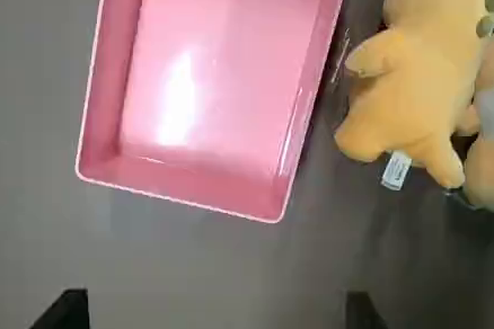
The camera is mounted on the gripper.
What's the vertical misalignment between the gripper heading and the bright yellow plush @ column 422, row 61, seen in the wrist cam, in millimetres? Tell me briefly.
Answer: It's 110 millimeters up.
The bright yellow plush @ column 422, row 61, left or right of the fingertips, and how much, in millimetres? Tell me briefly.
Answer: About 186 millimeters right, I think.
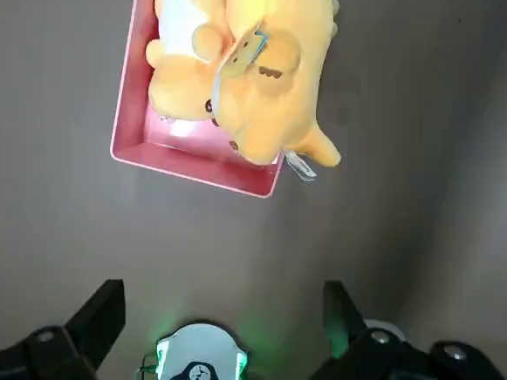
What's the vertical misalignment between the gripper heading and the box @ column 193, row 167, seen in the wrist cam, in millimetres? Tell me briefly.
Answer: It's 16 millimeters up.
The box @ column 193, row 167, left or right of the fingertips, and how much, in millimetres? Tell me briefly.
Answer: About 77 millimeters left, I think.
